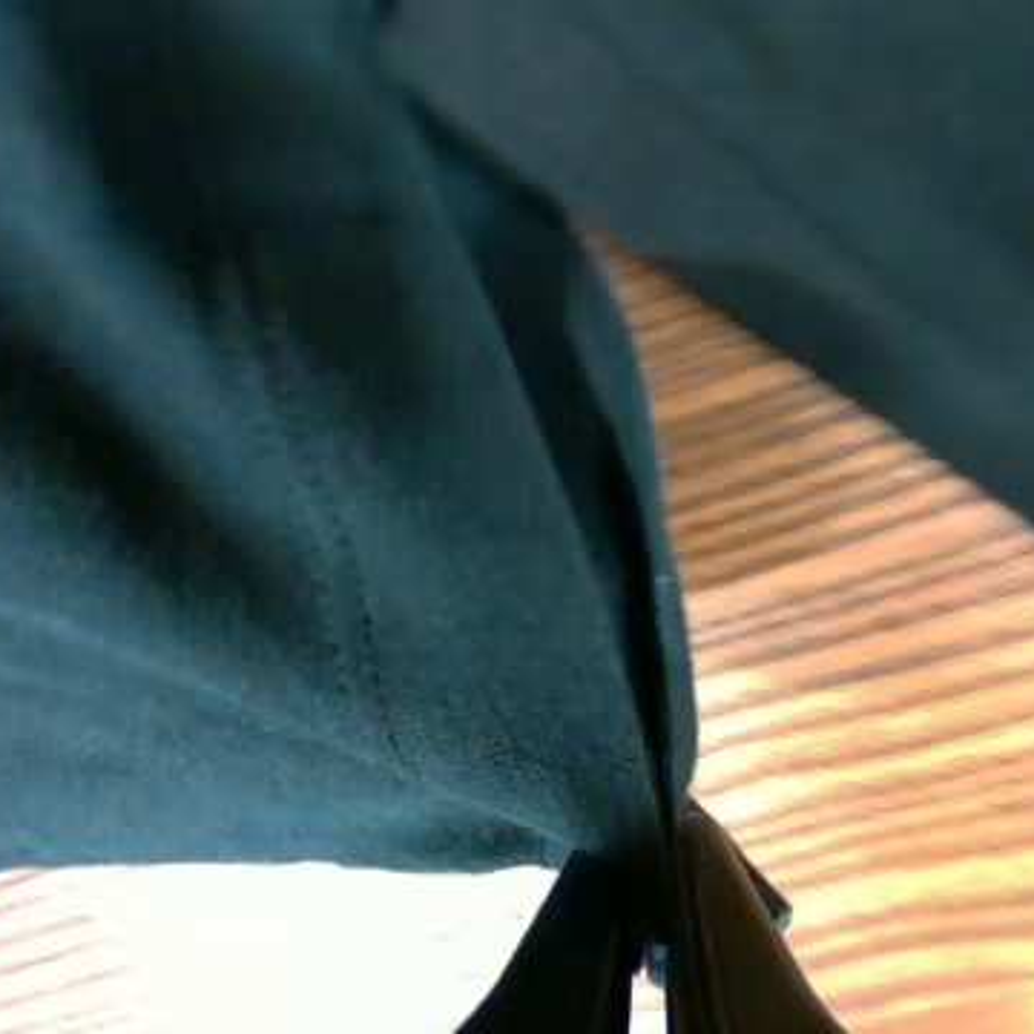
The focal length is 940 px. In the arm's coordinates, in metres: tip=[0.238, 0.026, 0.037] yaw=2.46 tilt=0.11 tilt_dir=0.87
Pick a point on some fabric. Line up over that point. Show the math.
Fabric: at (211, 590)
Spot straight below the gripper: (647, 594)
Error right in the picture ≈ -0.062 m
Error up in the picture ≈ 0.001 m
Picture right, in the arm's axes = (cos(yaw), sin(yaw)) = (cos(2.46), sin(2.46)) = (-0.777, 0.630)
Picture up, in the arm's axes = (-sin(yaw), cos(yaw)) = (-0.630, -0.777)
Move = error right × picture right + error up × picture up = -0.062 × (-0.777, 0.630) + 0.001 × (-0.630, -0.777) = (0.048, -0.040) m
New position = tip + move = (0.238, 0.026) + (0.048, -0.040) = (0.286, -0.014) m
Distance to move = √(0.048² + (-0.040)²) = 0.062 m
Lined up already (within 0.02 m)? 0.062 ≥ 0.02, so no
